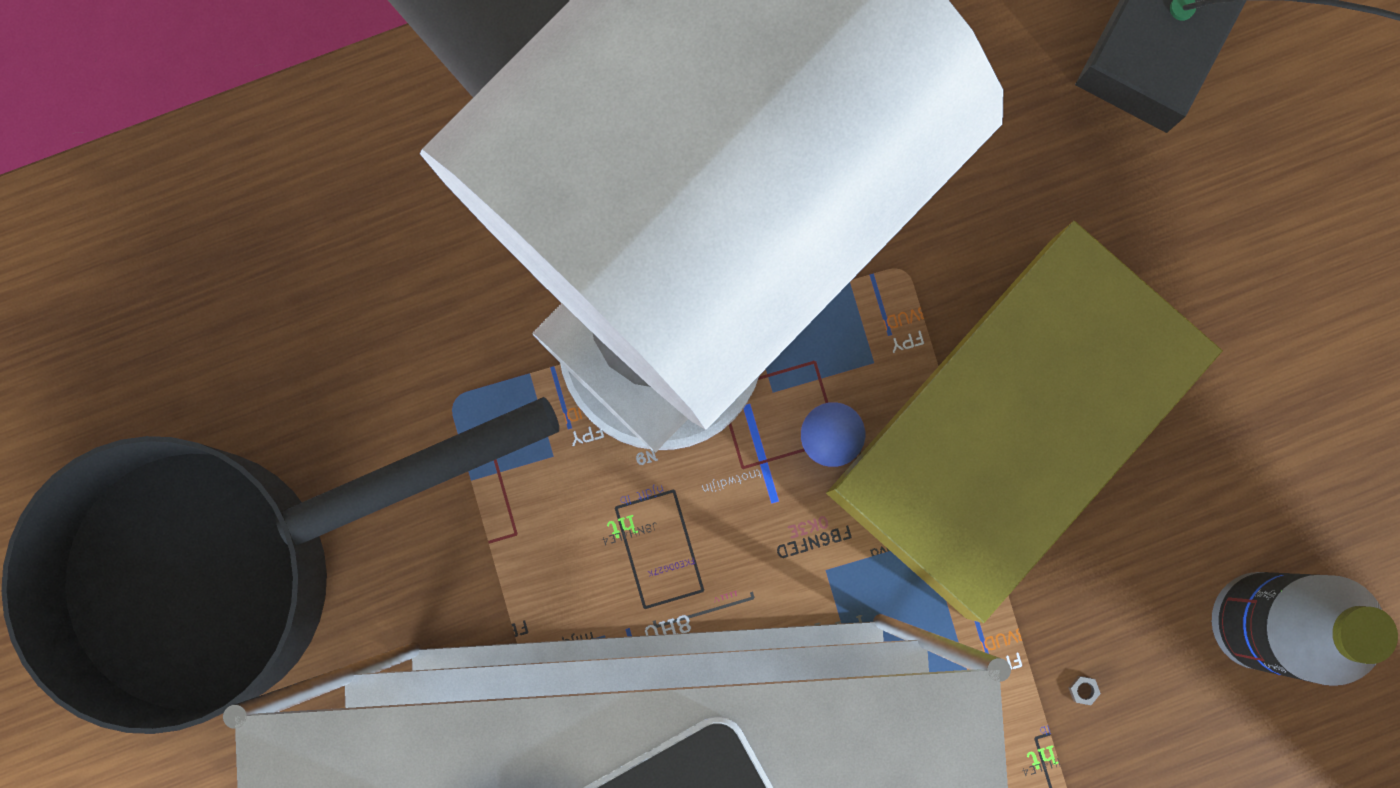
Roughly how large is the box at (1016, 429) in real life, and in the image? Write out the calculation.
Physical span ≈ 21.9 cm
Edges: (902, 561), (1145, 283)
Span in the image = √((1145 - 902)² + (561 - 283)²) = 369 px
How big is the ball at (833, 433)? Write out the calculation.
Physical span ≈ 3.9 cm
Edges: (833, 402), (833, 466)
Span in the image = 466 - 402 = 64 px
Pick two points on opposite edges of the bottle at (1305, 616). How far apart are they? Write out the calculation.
Physical span ≈ 5.7 cm
Edges: (1299, 678), (1310, 574)
Span in the image = √((1310 - 1299)² + (678 - 574)²) = 105 px
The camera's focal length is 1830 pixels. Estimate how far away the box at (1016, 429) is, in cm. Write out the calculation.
Distance from the camera = focal length × physical span / span in the image = 1830 × 21.9 / 369 = 108.6 cm
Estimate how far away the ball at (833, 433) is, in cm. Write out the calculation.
Distance from the camera = focal length × physical span / span in the image = 1830 × 3.9 / 64 = 111.5 cm
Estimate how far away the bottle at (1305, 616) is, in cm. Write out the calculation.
Distance from the camera = focal length × physical span / span in the image = 1830 × 5.7 / 105 = 99.3 cm
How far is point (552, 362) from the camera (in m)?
1.15
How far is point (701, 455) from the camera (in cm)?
114.7
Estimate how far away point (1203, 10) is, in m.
1.12
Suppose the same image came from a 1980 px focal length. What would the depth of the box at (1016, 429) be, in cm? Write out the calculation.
Distance from the camera = focal length × physical span / span in the image = 1980 × 21.9 / 369 = 117.5 cm
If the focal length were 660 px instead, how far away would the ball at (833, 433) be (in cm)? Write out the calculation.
Distance from the camera = focal length × physical span / span in the image = 660 × 3.9 / 64 = 40.2 cm
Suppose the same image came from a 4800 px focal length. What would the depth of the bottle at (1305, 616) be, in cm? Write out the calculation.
Distance from the camera = focal length × physical span / span in the image = 4800 × 5.7 / 105 = 260.6 cm
